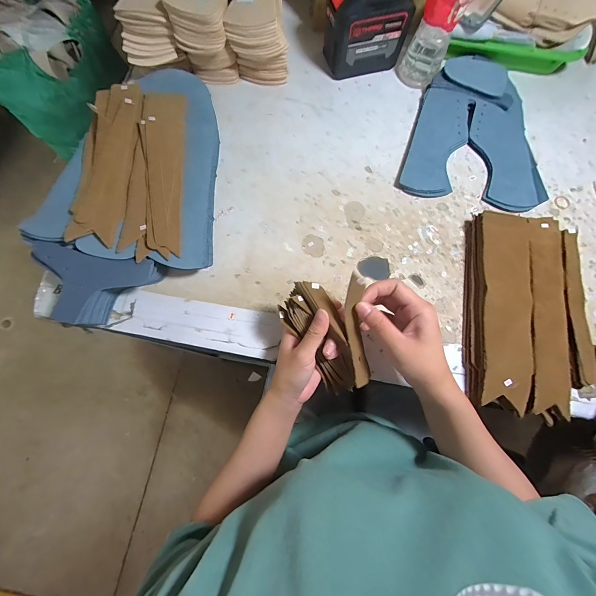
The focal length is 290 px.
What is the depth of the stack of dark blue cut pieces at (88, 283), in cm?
35.6
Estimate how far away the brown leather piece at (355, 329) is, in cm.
29.3
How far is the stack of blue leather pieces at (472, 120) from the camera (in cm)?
44.2
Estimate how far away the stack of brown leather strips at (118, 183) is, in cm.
37.8
